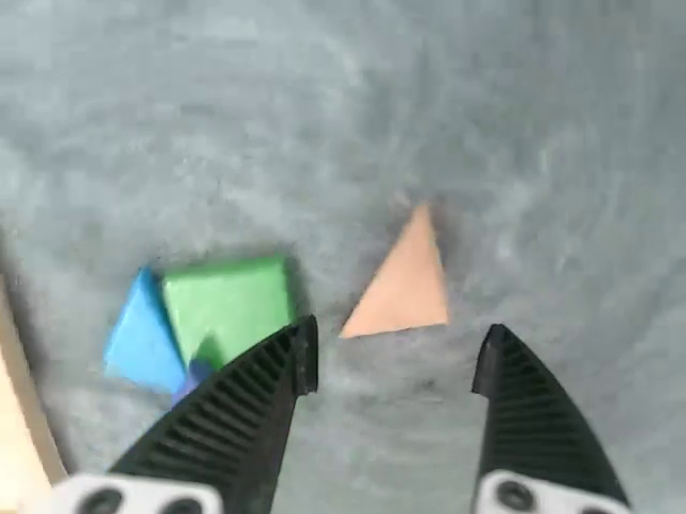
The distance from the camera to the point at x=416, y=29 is 12.8 centimeters.
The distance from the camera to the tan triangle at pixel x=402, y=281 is 14.7 centimeters.
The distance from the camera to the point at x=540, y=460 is 8.3 centimeters.
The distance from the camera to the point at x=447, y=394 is 16.6 centimeters.
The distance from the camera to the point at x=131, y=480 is 7.5 centimeters.
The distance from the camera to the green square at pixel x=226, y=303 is 15.0 centimeters.
